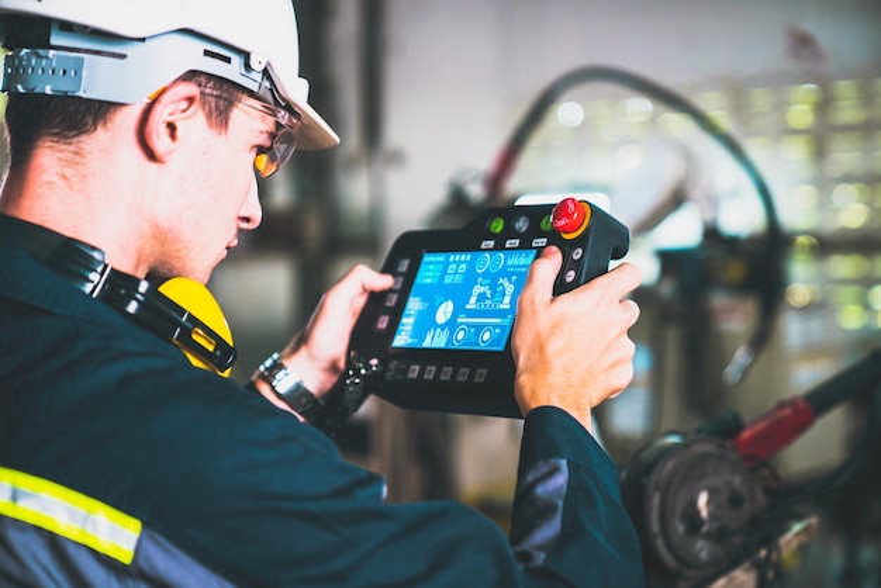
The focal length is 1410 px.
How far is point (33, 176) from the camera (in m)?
1.167
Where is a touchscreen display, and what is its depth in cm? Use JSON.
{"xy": [463, 300], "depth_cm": 136.5}
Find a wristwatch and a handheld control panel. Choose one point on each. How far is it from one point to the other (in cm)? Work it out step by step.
Wristwatch: pixel (290, 387), depth ≈ 145.6 cm
Handheld control panel: pixel (472, 303), depth ≈ 135.6 cm
Gap in the image plane ≈ 20.5 cm
Depth gap = 145.6 − 135.6 = 10.0 cm
Total distance = √(gap in the image plane² + depth gap²) = √(20.5² + 10.0²) = 22.8 cm
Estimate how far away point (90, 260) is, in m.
1.126
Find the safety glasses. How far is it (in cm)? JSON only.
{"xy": [279, 135], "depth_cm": 132.1}
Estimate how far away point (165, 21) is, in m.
1.181
